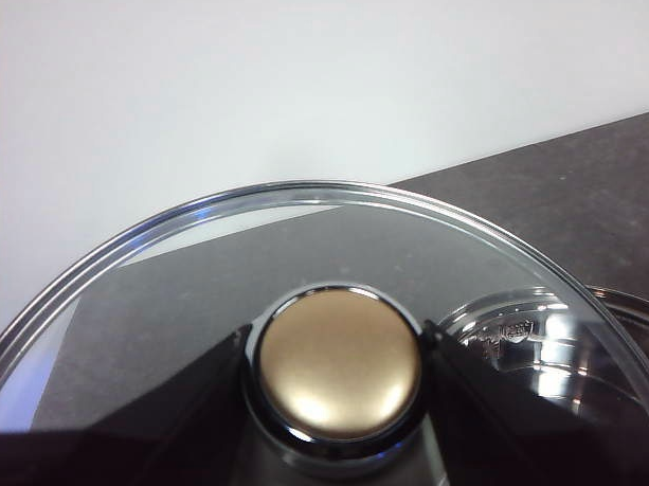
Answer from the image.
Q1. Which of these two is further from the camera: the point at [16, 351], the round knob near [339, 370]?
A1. The point at [16, 351].

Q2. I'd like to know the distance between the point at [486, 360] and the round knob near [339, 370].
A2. 298 mm.

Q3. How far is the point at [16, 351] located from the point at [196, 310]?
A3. 572 mm.

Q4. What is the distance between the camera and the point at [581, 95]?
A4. 850 mm.

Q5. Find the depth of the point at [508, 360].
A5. 363 mm.

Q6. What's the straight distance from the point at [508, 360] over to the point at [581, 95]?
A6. 681 mm.

